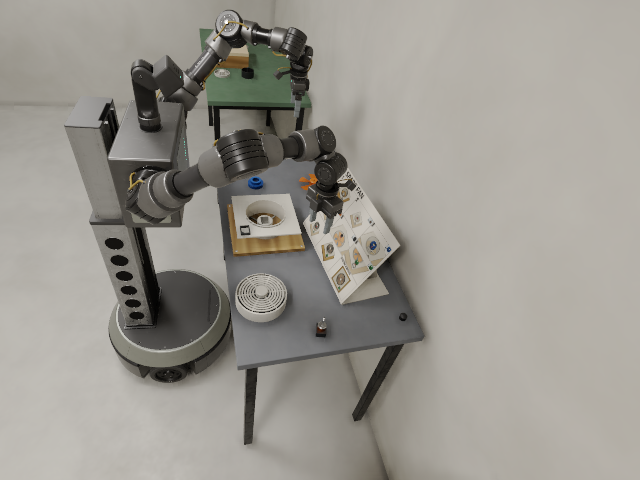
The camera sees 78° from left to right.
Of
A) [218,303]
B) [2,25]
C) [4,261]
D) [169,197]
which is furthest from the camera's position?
[2,25]

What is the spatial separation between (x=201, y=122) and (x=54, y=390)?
2522mm

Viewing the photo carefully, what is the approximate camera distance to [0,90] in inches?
127.11

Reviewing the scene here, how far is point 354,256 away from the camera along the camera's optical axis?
4.451 feet

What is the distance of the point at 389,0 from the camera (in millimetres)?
1402

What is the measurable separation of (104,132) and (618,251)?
128.8 centimetres

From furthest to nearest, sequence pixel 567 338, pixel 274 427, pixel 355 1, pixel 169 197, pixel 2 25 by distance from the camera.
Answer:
pixel 2 25 → pixel 274 427 → pixel 355 1 → pixel 169 197 → pixel 567 338

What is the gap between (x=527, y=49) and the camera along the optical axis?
839 millimetres

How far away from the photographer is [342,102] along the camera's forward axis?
193.1 cm

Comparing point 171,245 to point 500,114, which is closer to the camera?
point 500,114

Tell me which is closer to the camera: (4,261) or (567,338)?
(567,338)

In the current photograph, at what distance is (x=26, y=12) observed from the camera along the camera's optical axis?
114.53 inches

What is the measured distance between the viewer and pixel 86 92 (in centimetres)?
340.0

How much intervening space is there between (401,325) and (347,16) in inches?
55.01

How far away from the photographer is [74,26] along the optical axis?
9.982 ft

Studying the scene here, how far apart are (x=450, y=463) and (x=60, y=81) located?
12.743 ft

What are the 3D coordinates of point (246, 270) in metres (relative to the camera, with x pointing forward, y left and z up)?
(1.403, 0.263, -0.109)

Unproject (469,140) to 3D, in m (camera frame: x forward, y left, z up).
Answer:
(1.041, -0.397, 0.265)

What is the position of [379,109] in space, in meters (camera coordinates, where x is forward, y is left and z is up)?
(1.543, -0.234, 0.514)

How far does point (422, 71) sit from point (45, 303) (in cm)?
214.8

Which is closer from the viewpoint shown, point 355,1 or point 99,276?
point 355,1

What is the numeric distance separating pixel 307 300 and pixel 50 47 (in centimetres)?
323.2

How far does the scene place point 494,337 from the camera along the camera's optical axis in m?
1.004
